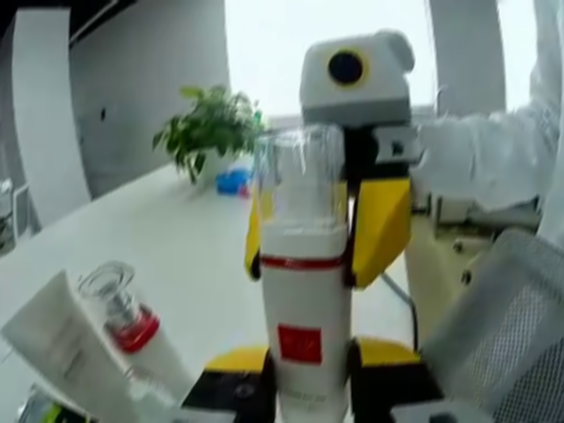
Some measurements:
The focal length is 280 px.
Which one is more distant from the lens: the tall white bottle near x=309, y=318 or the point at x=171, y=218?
the point at x=171, y=218
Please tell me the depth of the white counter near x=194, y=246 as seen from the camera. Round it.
approximately 54 cm
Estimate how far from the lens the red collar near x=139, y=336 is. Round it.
approximately 16 cm
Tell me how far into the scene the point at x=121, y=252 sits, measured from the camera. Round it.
approximately 55 cm
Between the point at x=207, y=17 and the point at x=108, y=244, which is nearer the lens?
the point at x=108, y=244
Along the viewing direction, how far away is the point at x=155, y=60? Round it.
approximately 235 cm
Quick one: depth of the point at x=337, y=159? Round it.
approximately 8 cm
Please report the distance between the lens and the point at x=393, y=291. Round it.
approximately 35 cm
